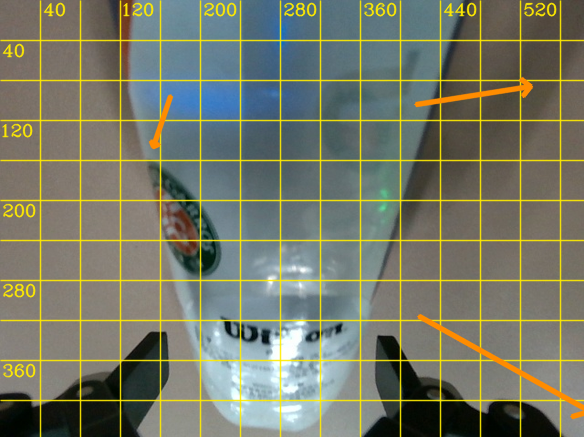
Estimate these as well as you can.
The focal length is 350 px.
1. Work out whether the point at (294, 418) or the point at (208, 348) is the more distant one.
The point at (294, 418)
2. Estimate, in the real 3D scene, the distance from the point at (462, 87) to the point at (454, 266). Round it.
About 9 cm
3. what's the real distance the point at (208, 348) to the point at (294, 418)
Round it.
About 5 cm
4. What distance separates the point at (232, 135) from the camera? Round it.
About 6 cm
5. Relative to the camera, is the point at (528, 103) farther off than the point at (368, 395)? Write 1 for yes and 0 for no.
0
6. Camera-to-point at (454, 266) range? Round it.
About 18 cm
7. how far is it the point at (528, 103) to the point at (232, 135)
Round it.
About 12 cm
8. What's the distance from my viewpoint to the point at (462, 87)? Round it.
About 12 cm
